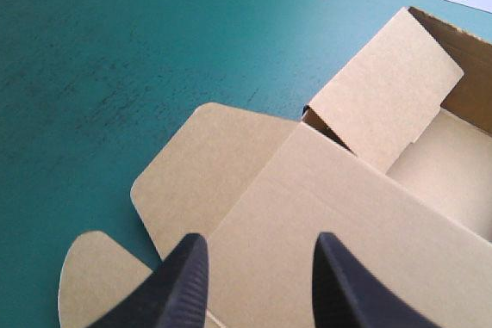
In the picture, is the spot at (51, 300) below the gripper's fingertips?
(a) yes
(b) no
a
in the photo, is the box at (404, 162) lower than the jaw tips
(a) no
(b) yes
a
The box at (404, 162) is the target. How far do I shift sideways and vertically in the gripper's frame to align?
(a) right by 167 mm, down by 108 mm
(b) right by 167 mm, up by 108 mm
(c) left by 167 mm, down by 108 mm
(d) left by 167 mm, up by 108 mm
a
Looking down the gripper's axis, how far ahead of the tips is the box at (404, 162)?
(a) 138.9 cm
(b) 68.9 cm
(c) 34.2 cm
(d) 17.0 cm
c
